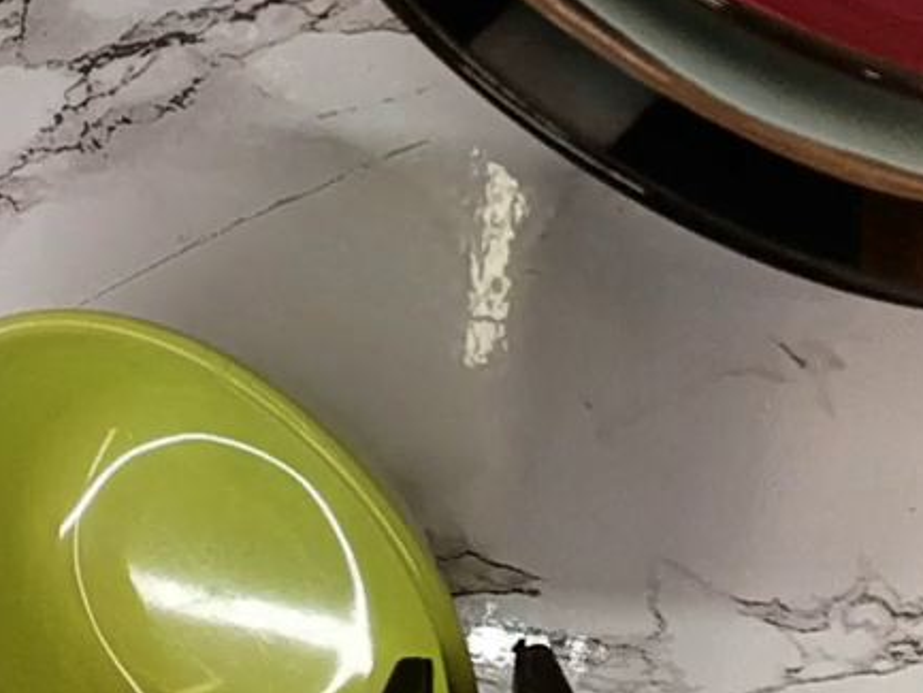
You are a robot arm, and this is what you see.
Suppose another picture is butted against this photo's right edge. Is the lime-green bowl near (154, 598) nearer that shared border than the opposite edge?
no
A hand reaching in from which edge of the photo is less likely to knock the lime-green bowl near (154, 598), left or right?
right
